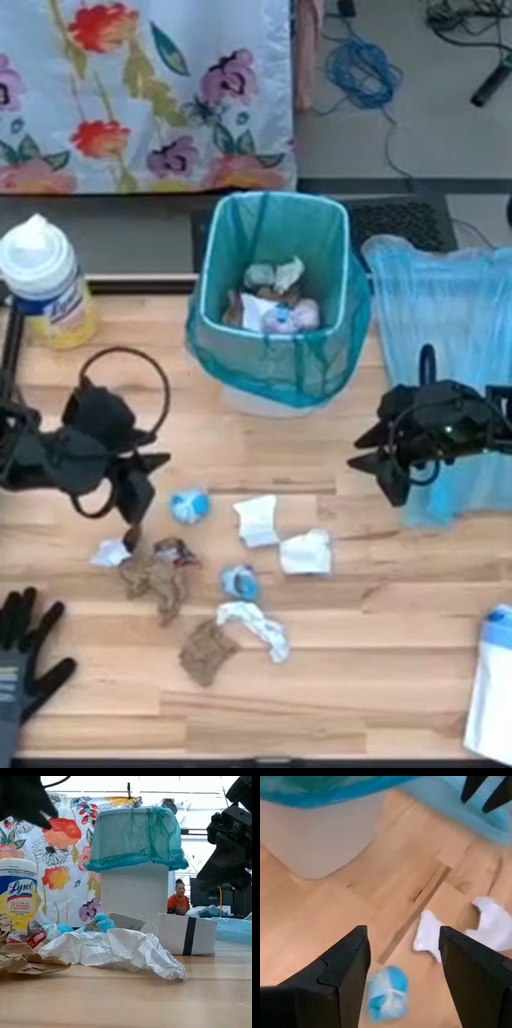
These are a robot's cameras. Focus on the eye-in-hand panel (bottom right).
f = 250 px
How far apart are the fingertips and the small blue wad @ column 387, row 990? 6.5 in away.
